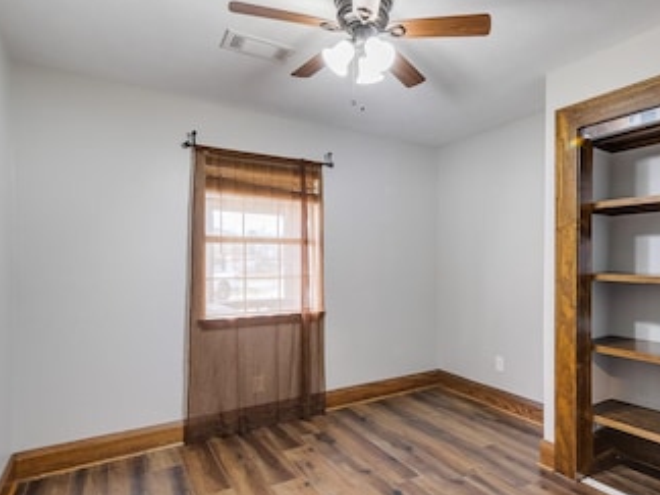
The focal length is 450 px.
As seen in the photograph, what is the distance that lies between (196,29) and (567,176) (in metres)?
2.18

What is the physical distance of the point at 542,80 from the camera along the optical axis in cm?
287

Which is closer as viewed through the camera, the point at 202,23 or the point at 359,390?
the point at 202,23

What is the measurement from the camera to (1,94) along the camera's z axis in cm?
291

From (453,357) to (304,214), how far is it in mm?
2025

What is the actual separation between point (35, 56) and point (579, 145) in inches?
128

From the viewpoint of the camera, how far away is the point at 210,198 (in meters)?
3.58

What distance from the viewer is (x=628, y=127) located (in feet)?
7.55

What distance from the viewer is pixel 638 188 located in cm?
249

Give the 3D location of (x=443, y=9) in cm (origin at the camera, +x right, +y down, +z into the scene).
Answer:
(57, -111, 220)

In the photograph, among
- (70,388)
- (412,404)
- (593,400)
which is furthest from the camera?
(412,404)

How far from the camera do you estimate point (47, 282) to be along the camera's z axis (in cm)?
316

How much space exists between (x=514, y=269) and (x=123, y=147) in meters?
3.08

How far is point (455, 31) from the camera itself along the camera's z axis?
1.84 meters

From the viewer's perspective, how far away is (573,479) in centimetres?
235

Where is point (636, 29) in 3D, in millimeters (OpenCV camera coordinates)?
(1601, -1112, 2202)

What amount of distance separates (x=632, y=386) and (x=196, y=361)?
2.99 m

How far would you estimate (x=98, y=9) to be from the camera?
8.17 feet

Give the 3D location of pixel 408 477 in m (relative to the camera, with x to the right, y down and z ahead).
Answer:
(0.50, 1.42, 2.58)

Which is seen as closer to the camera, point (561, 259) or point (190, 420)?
point (561, 259)

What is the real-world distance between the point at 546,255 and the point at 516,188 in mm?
1192

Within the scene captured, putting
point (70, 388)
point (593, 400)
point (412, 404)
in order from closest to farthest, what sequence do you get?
point (593, 400) < point (70, 388) < point (412, 404)

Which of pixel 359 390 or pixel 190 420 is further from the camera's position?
pixel 359 390
